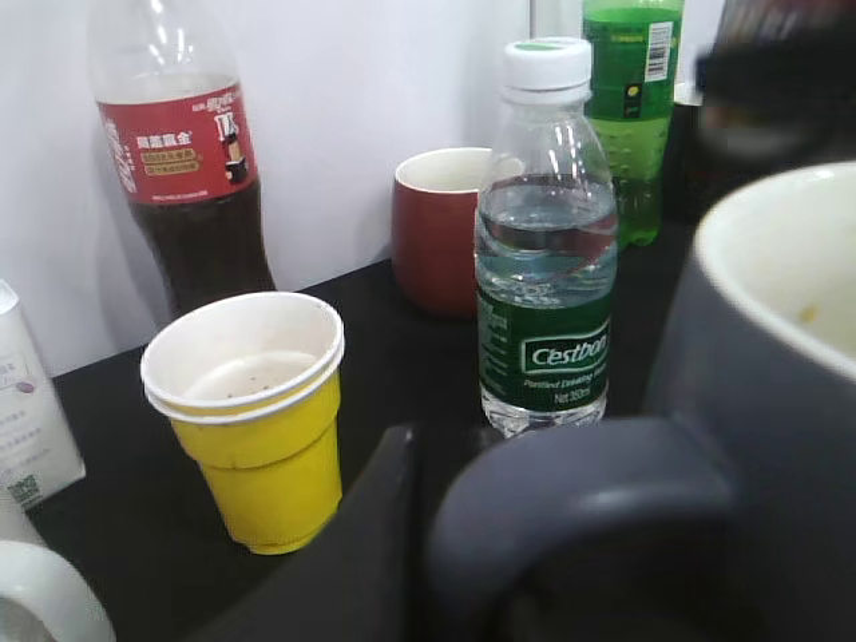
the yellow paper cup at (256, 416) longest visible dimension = 0.097 m
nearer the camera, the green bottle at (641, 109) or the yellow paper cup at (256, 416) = the yellow paper cup
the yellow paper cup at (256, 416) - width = 0.056 m
